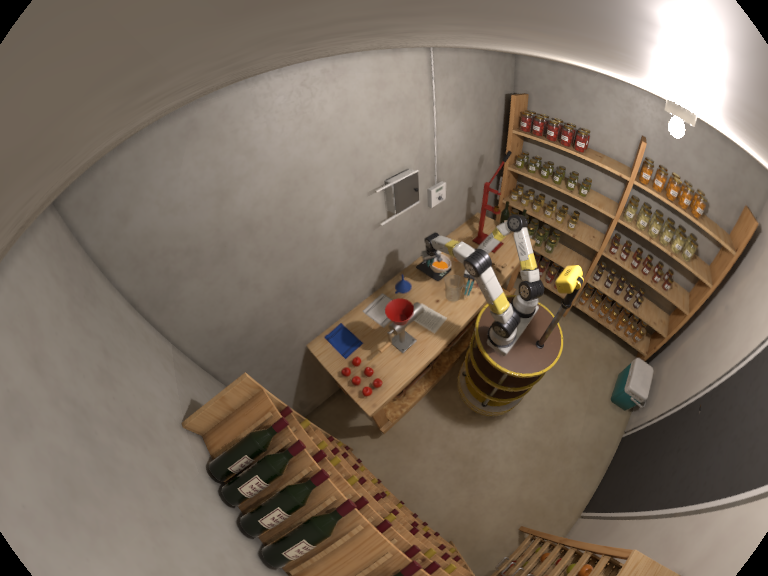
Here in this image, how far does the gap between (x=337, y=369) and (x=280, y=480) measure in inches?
36.92

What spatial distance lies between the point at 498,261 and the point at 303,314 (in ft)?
4.773

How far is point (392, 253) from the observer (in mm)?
1820

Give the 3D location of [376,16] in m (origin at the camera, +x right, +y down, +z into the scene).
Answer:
(-0.003, -0.105, 0.069)

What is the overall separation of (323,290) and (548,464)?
2194mm

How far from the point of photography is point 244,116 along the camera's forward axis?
75.3cm

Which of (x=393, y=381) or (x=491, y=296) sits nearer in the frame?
(x=491, y=296)

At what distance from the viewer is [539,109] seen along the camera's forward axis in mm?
1719

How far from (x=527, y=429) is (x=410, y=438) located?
98.7 centimetres

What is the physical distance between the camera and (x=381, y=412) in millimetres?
1645

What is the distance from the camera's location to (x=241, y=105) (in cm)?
72.0

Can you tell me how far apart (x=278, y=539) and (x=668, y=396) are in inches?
104.17

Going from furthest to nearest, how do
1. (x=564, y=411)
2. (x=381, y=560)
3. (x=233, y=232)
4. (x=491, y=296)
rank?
(x=564, y=411) → (x=491, y=296) → (x=233, y=232) → (x=381, y=560)

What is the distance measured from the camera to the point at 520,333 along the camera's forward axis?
143.9 centimetres

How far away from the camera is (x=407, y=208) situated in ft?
5.114

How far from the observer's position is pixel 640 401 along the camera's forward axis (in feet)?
4.914

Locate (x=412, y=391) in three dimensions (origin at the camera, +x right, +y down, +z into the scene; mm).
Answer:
(221, 803, 2016)

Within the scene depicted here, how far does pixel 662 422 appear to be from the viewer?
1.090 m

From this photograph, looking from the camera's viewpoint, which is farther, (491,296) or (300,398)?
(300,398)

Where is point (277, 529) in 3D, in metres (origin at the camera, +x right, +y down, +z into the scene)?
(-0.294, 0.667, 0.507)

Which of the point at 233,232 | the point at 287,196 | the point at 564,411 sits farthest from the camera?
the point at 564,411

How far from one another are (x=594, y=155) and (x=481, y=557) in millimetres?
3140
